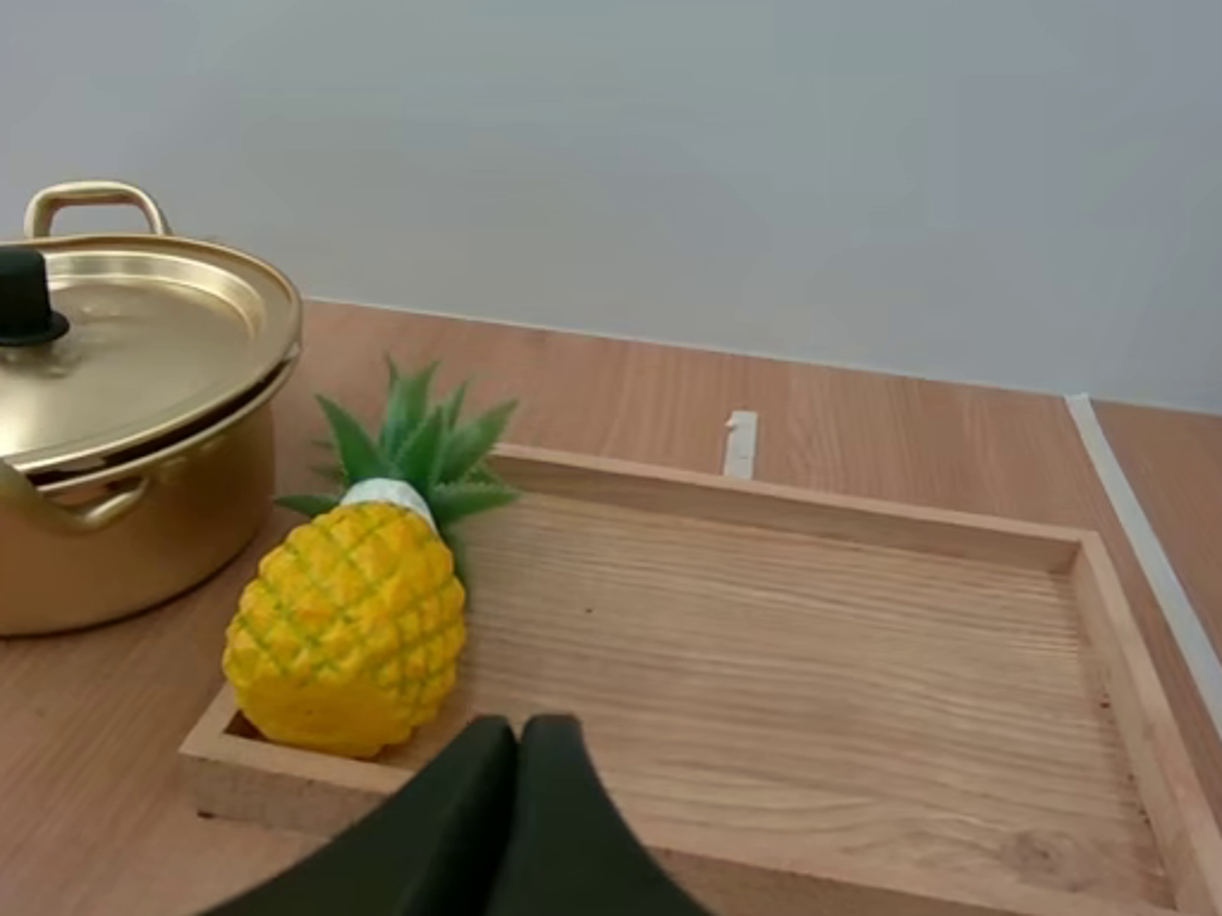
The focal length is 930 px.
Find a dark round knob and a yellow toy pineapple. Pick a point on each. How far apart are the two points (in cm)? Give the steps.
Dark round knob: pixel (8, 278), depth ≈ 27.8 cm
Yellow toy pineapple: pixel (347, 632), depth ≈ 21.8 cm
Difference across the image ≈ 15.7 cm
Depth difference = 27.8 - 21.8 = 6.0 cm
Straight-line distance = √(difference across the image² + depth difference²) = √(15.7² + 6.0²) = 16.8 cm
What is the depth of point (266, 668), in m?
0.219
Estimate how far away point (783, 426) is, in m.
0.424
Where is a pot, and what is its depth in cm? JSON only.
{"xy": [65, 453], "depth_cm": 24.4}
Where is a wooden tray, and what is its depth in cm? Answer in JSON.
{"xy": [878, 723], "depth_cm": 27.4}
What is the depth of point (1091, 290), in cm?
43.3
